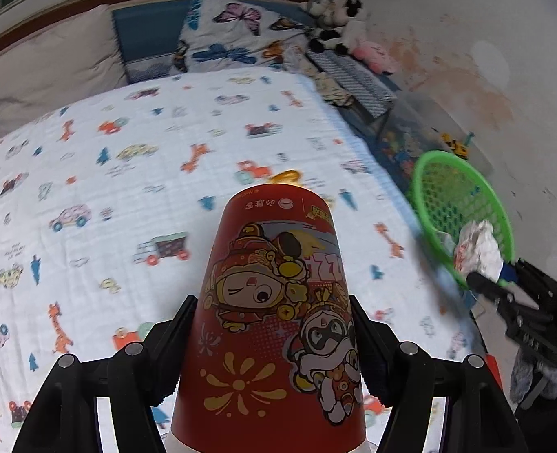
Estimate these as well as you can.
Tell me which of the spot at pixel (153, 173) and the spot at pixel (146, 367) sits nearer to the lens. The spot at pixel (146, 367)
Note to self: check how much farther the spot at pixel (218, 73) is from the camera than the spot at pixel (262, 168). 0.105 meters
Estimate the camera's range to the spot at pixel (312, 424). 0.051 meters
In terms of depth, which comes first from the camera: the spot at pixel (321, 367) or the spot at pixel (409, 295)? The spot at pixel (321, 367)
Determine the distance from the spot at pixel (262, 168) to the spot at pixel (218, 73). 0.260 meters
